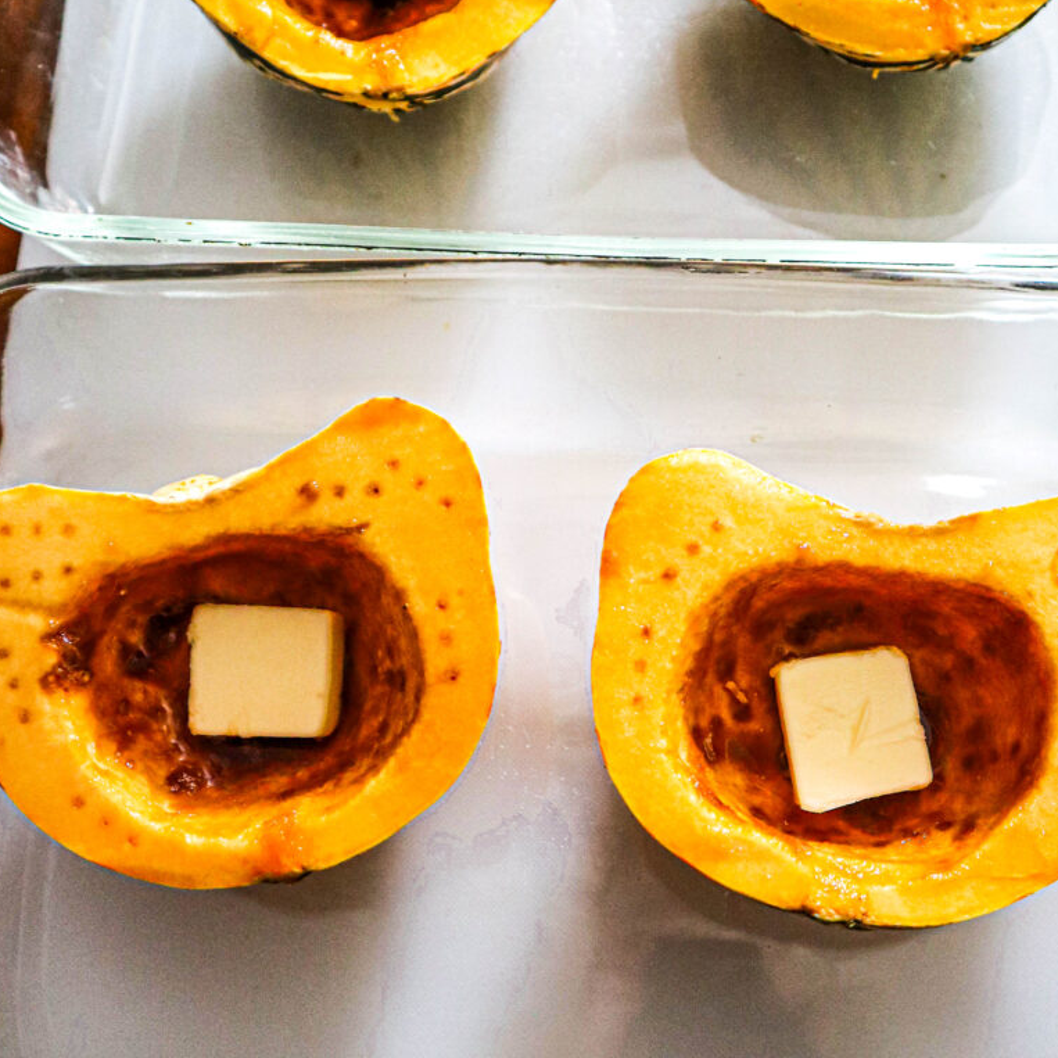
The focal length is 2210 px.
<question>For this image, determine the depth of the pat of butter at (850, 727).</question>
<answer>48.6 cm.</answer>
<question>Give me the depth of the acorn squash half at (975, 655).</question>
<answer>49.6 cm.</answer>
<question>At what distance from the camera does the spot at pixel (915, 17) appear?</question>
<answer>50.7 cm.</answer>
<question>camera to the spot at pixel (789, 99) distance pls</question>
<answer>55.4 cm.</answer>
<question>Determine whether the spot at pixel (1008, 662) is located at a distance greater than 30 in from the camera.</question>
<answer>No.</answer>
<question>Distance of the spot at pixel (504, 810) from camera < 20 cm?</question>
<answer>No.</answer>
